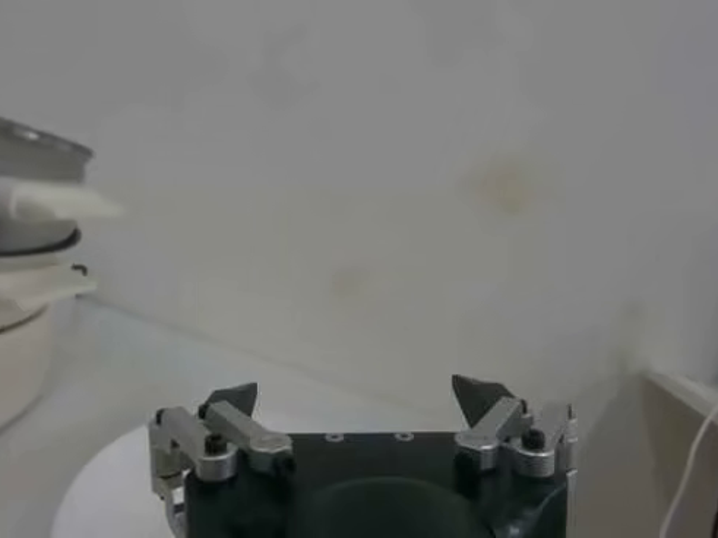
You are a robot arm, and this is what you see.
<question>distance the point at column 470, row 309 and the point at column 658, row 233
(in inches) Number only.</question>
<answer>9.7</answer>
<question>distance the point at column 246, row 50 and the point at column 446, row 168
(in inches) Number only.</question>
<answer>11.7</answer>
<question>distance the point at column 652, row 215 and the point at column 146, row 358
(in inches) Number only.</question>
<answer>25.0</answer>
<question>Please tell me the depth of the point at column 470, row 309 as seen from the camera. (in inches) Number only.</question>
<answer>25.3</answer>
<question>Given the point at column 446, row 168 and the point at column 287, row 468, return the one closer to the camera.</question>
<answer>point at column 287, row 468</answer>
<question>Depth to the point at column 246, row 50, please. (in inches) Number only.</question>
<answer>24.2</answer>
<question>Checking: how far is the point at column 658, row 233 from my camera right now? (in inches) Number only.</question>
<answer>24.1</answer>
<question>How far into the scene is the point at column 146, row 358, counting from the camera? (in inches) Number only.</question>
<answer>21.9</answer>
